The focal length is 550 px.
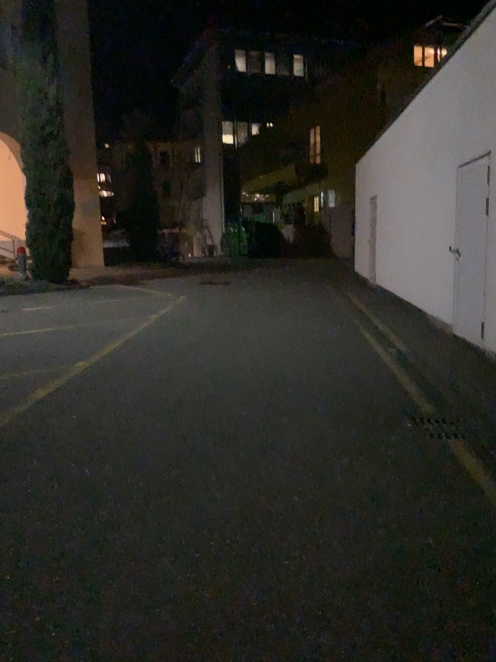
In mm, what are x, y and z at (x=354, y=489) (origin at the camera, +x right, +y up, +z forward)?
(597, -919, 3072)

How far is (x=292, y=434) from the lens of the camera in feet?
12.6

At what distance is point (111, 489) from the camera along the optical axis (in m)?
3.05

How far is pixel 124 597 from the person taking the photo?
216 cm

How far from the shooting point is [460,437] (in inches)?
149

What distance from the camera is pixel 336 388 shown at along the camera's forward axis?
15.5ft

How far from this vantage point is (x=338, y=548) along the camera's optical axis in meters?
2.50

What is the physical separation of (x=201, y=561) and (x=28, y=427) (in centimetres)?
207

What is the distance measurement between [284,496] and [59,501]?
1.19 meters

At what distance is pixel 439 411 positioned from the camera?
4.26 metres

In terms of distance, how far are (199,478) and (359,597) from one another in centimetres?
126

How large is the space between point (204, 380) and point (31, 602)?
112 inches

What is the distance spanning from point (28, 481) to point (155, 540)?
101 cm

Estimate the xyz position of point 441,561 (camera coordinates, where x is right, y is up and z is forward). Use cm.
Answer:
(85, -104, 241)

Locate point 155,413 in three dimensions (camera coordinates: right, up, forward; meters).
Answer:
(-0.70, -0.69, 4.20)

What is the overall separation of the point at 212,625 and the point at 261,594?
266 millimetres

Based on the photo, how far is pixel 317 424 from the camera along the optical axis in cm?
402

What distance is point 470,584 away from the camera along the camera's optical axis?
2.27m
